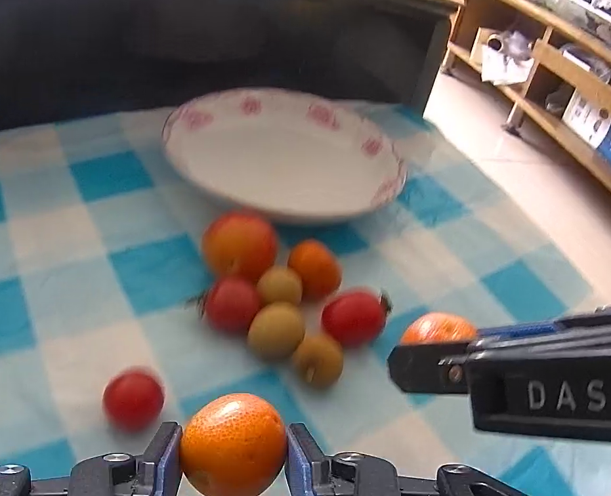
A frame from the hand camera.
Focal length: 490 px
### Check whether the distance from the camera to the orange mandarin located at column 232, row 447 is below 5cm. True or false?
false

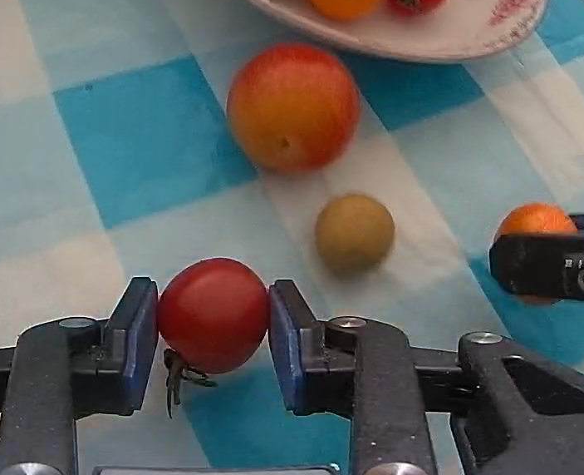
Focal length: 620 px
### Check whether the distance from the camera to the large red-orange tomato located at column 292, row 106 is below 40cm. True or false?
true

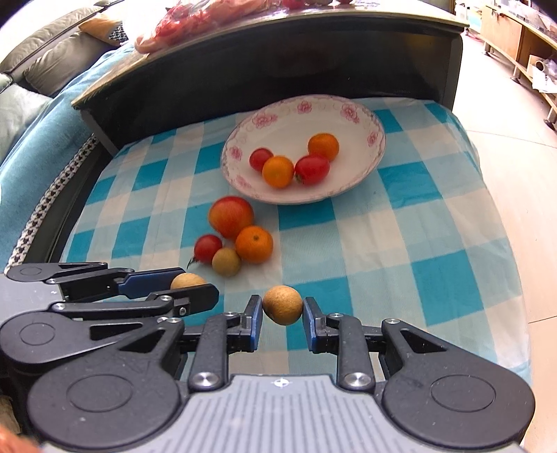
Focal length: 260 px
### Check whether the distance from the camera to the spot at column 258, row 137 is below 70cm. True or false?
true

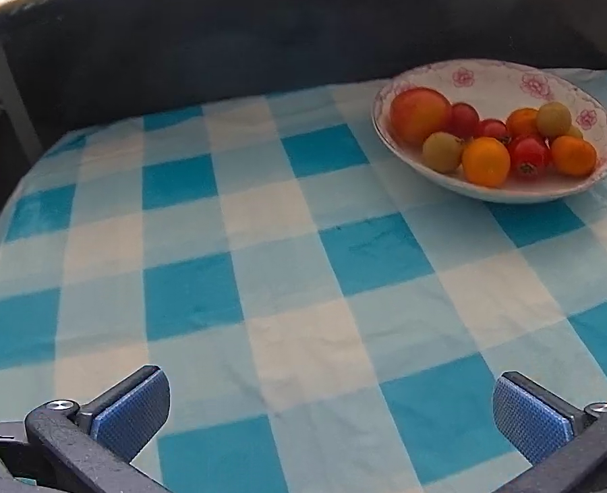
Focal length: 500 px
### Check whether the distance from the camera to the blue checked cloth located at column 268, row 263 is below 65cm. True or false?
true

